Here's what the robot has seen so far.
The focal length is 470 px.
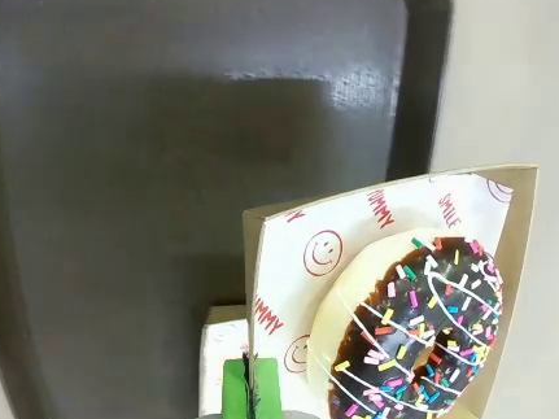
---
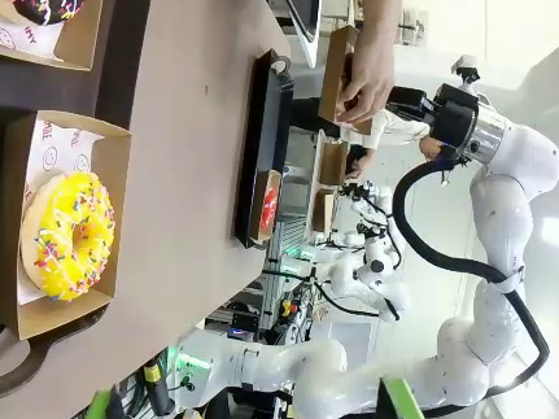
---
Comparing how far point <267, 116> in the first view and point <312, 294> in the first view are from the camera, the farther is point <267, 116> in the first view.
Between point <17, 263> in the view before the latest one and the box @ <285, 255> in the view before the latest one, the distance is 21.4 cm.
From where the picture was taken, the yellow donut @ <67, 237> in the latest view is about 30.2 cm away.
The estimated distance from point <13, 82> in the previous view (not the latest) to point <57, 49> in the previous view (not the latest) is 3.2 cm.
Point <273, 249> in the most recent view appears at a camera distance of 267.8 cm.
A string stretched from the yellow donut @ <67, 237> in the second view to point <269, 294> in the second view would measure 229.4 cm.
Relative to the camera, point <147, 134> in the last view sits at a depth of 49.8 cm.
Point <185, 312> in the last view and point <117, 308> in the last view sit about 23.0 cm from each other.
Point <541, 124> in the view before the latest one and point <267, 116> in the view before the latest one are 22.1 cm apart.
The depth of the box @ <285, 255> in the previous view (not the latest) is 15.2 cm.
